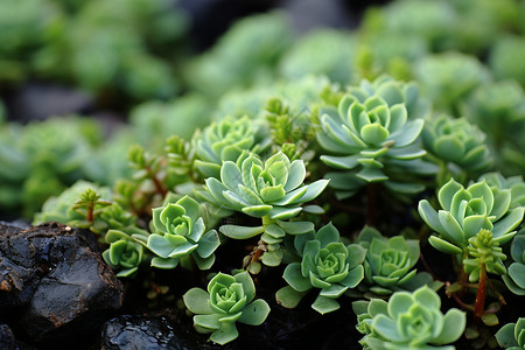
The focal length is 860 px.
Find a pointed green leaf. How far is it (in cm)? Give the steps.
Pixel: (240, 231)
Edge pixels: (219, 230), (263, 231)
Size in pixels = √((263 - 219)² + (231 - 230)²) = 44 px
True size ≈ 2.0 cm
Depth = focal length · true size / size in pixels = 860 · 2.0 / 44 = 39.1 cm
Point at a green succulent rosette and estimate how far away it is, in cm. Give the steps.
Pixel: (265, 187)
Edge pixels: (207, 184), (323, 189)
Size in pixels = √((323 - 207)² + (189 - 184)²) = 116 px
True size ≈ 5.3 cm
Depth = focal length · true size / size in pixels = 860 · 5.3 / 116 = 39.3 cm
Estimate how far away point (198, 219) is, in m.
0.40
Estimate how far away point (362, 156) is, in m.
0.43
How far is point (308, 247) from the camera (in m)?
0.40
